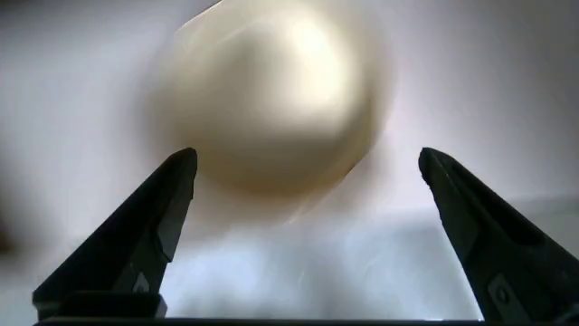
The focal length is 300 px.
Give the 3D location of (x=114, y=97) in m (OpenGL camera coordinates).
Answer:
(-0.152, 0.058, -0.259)

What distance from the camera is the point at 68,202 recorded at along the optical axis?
240mm

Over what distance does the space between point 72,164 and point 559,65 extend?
359 mm

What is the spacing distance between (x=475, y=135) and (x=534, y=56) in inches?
2.52

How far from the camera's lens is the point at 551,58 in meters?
0.183

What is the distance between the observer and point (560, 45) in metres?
0.184

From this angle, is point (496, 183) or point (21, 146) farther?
point (21, 146)

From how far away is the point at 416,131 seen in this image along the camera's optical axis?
191 mm

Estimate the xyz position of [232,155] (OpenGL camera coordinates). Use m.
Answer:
(-0.041, 0.006, -0.221)

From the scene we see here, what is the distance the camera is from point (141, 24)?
27.2 cm

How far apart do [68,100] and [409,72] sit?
28.4 cm

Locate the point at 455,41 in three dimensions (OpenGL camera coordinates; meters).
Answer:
(0.113, 0.083, -0.200)

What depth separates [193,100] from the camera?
23.5 centimetres

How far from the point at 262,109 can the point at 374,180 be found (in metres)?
0.095

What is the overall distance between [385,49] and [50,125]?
28.4 cm

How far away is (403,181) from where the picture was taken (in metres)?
0.187

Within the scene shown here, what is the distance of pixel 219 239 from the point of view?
21.2 centimetres

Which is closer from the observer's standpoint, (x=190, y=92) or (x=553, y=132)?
(x=553, y=132)

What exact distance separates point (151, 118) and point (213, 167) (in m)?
0.073

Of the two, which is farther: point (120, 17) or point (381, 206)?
point (120, 17)

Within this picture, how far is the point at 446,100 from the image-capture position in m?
0.191
